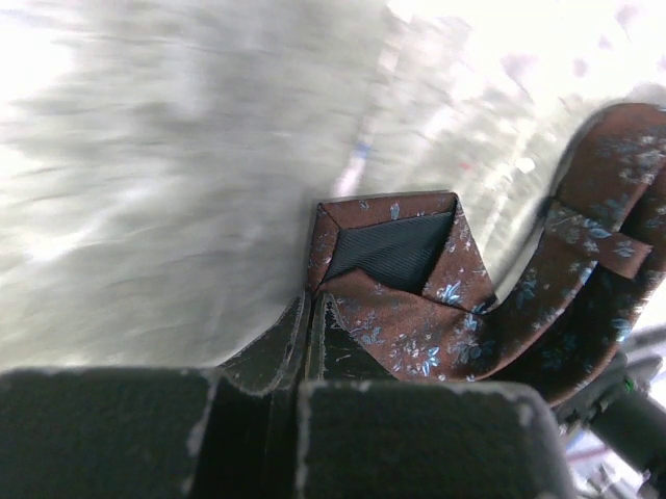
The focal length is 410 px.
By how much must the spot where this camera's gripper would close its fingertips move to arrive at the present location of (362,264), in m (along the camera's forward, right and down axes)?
(0.001, 0.017, -0.013)

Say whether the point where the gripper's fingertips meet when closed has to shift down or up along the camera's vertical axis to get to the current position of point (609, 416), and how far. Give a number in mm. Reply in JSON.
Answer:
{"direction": "down", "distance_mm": 135}

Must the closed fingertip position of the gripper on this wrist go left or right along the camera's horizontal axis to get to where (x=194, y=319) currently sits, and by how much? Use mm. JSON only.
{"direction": "left", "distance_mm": 39}

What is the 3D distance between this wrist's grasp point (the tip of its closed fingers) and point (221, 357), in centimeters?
4.0

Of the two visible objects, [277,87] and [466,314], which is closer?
[277,87]

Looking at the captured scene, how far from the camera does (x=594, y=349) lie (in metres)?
0.199

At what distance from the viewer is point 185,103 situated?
9.9cm

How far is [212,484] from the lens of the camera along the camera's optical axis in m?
0.039

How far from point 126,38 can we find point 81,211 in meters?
0.043

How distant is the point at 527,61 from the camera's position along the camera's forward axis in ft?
0.469

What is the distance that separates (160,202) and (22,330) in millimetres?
52

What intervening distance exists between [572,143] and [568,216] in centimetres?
3.2

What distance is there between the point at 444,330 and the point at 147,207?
14.0cm

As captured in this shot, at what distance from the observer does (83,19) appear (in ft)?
0.270

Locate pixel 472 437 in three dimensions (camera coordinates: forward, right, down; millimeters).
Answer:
(30, 11, 14)

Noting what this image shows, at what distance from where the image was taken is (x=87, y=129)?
93 millimetres

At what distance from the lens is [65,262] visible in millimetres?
106

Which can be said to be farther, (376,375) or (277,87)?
(277,87)

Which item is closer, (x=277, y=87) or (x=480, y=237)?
(x=277, y=87)

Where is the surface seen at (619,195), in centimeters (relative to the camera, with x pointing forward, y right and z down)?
(16.8, 12.0, -2.4)

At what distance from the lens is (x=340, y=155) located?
0.418 feet

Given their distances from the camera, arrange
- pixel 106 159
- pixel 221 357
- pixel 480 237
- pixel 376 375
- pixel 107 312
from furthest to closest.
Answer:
pixel 480 237 → pixel 221 357 → pixel 107 312 → pixel 106 159 → pixel 376 375

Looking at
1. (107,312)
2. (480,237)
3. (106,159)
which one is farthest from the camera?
(480,237)

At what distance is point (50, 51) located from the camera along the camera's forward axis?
0.083 metres

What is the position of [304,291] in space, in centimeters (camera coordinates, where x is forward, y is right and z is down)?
(14.4, -1.0, 1.4)

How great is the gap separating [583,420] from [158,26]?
462 mm

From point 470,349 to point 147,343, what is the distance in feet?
0.488
